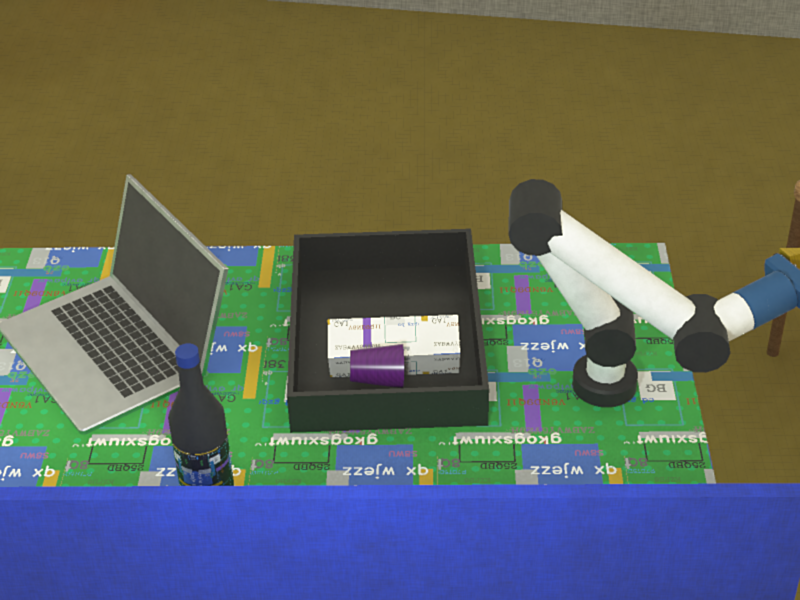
Please tell me the depth of the cup at (x=378, y=365) as seen from the camera.
=> 7.1 feet
Please tell me the depth of the point at (x=425, y=481) as seen from the camera.
=> 6.9 feet
Please tell me the depth of the bottle at (x=198, y=427) as seen from the camera.
=> 6.3 feet
Please tell me the depth of the box at (x=416, y=336) as seen from the camera.
=> 7.3 feet
Please tell me the depth of the laptop at (x=125, y=319) as seen from the camera.
=> 7.8 feet
Please tell me the depth of the point at (x=58, y=403) as seen from the camera.
=> 7.3 feet
From the camera's point of view, is the point at (x=491, y=175) or the point at (x=524, y=194) farther away?
=> the point at (x=491, y=175)
Is the point at (x=433, y=306) or is the point at (x=601, y=242) the farther one from the camera?
=> the point at (x=433, y=306)
